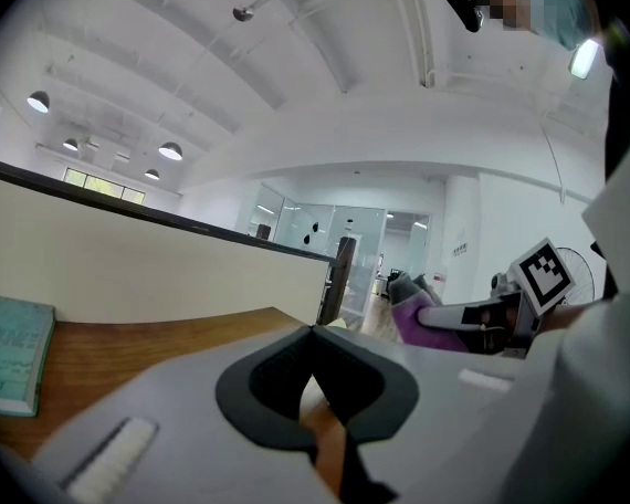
Find the depth of the surface at x=386, y=144.
Answer:
From the viewpoint of this photo, the surface at x=386, y=144 is 1.66 m away.
What's the distance to the surface at x=436, y=117 from the camera position?
Answer:
The surface at x=436, y=117 sits 1.40 m from the camera.
Please report the distance between the lens and the surface at x=244, y=312.
Answer:
Relative to the camera, the surface at x=244, y=312 sits at a depth of 0.59 m.
What's the straight distance from the surface at x=436, y=117 over to the surface at x=386, y=105?
Answer:
As the crow flies, the surface at x=436, y=117 to the surface at x=386, y=105 is 0.69 m.
does the camera sit more than 1 m from the surface at x=243, y=273
Reply YES or NO.
Answer:
NO
